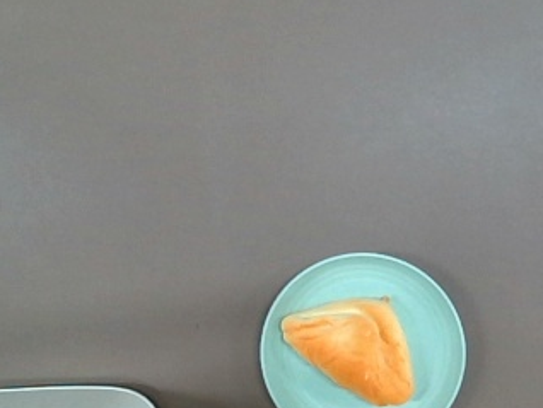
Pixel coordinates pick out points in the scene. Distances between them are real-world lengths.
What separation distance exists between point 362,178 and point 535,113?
17.9 centimetres

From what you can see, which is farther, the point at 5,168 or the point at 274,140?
the point at 5,168

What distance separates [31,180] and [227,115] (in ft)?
0.688

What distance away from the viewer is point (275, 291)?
661 millimetres

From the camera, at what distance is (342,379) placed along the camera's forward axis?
0.615m

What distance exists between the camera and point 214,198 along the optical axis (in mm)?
670

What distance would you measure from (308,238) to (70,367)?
280 mm

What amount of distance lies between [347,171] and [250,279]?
0.145 m

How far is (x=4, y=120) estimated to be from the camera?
2.305 feet

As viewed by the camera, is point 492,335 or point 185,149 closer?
point 492,335

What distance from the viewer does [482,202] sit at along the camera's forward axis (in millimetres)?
628

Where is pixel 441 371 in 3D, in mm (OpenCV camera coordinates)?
(168, 166, 626)

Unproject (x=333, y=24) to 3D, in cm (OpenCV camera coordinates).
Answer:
(6.2, -17.3, 64.9)

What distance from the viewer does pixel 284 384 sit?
649 millimetres

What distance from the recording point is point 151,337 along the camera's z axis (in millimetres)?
682

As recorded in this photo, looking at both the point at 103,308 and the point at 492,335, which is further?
the point at 103,308

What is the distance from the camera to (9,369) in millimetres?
706

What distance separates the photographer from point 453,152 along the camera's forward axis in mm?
633

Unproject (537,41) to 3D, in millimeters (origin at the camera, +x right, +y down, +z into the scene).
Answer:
(256, -157, 619)

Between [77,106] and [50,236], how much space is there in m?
0.133

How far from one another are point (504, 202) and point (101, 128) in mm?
405
